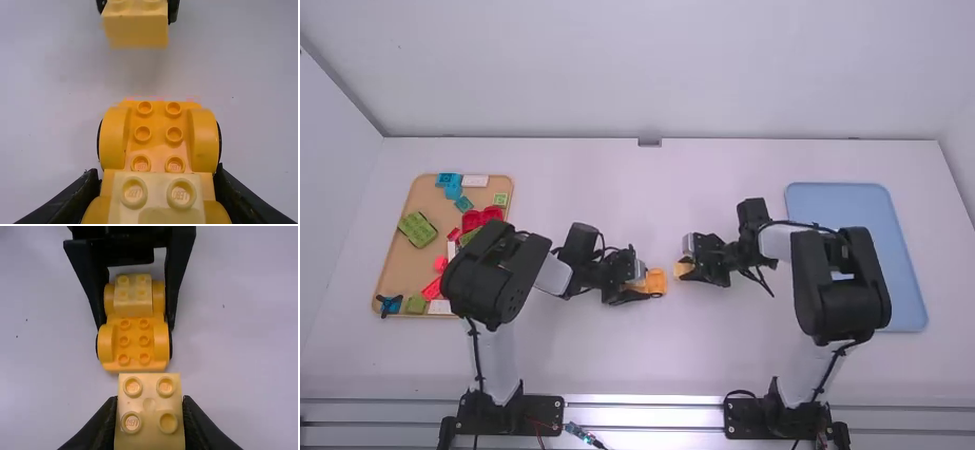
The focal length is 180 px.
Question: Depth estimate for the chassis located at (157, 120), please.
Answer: 10.0 cm

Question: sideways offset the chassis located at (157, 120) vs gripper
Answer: 0.2 cm right

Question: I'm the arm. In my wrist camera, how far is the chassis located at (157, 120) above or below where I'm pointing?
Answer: 2.5 cm up

